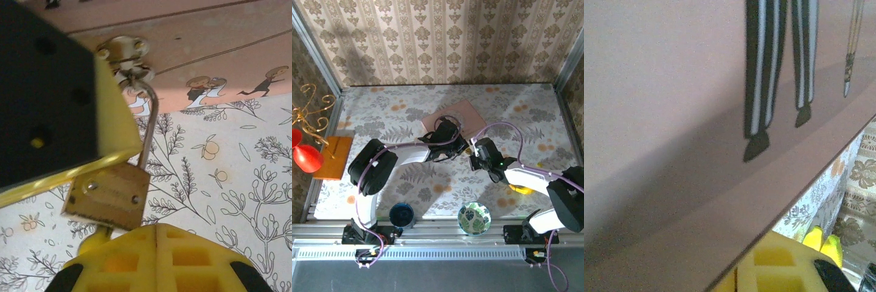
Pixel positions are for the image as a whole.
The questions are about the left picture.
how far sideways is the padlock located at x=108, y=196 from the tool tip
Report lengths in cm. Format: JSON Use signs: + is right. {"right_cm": -1.7}
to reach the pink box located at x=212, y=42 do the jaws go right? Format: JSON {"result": true}
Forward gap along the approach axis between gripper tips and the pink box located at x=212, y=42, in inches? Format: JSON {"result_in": 1.9}
